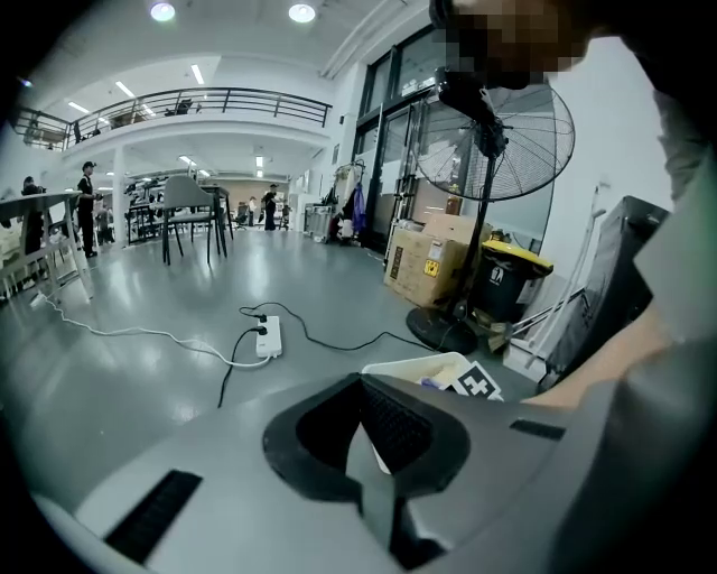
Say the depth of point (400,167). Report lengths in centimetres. The camera is separated from point (400,167) by 215.0 centimetres.
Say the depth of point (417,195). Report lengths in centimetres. The camera is separated from point (417,195) by 209.3 centimetres.
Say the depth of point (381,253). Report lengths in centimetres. The camera is separated from point (381,253) by 289.7 centimetres.
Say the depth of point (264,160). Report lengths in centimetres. The camera is separated from point (264,160) by 471.5 centimetres.
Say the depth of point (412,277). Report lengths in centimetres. The camera is separated from point (412,277) by 117.1 centimetres.
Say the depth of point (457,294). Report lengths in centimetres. The camera is separated from point (457,294) by 81.1 centimetres.
